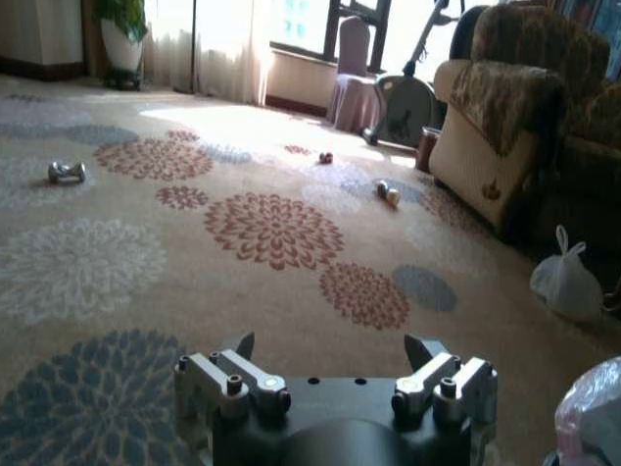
How far into the scene is the small bottle near x=388, y=194, counting from the camera? Round it.
=> 183 centimetres
Ranking the white knotted bag near x=566, y=284 and the spot at x=538, y=179 by distance from the camera, which comes out farther?
=> The spot at x=538, y=179
Where along the depth axis is the spot at x=510, y=422, counting from the camera? Round it.
=> 75 centimetres
Distance of the spot at x=60, y=443 from camera < 99 centimetres?
=> Yep
Judge whether the spot at x=38, y=360 lies more than 100 centimetres away from the camera.
=> Nope
depth of the spot at x=489, y=35
Round it.
=> 194 centimetres
Is the spot at x=376, y=251 farther from the camera than the spot at x=213, y=238?
=> Yep
